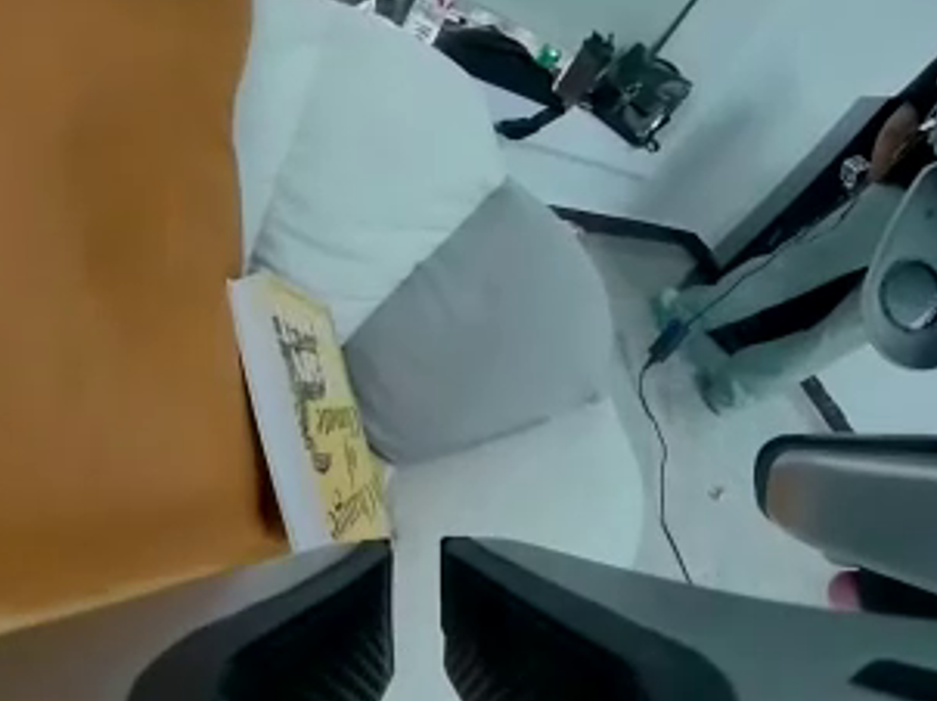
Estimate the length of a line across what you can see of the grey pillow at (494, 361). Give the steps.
Real span ≈ 21.2 cm
Opposite edges: (409, 276), (552, 418)
Span in pixels = sqrt((552 - 409)^2 + (418 - 276)^2) = 202 px
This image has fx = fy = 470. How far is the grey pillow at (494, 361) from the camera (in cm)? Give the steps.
Depth = focal length * real span / span in pixels = 470 * 21.2 / 202 = 49.3 cm
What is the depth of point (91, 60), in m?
0.218
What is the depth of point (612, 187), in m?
1.567
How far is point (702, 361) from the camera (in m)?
1.538
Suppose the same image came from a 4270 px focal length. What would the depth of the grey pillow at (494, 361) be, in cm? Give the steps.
Depth = focal length * real span / span in pixels = 4270 * 21.2 / 202 = 448.1 cm
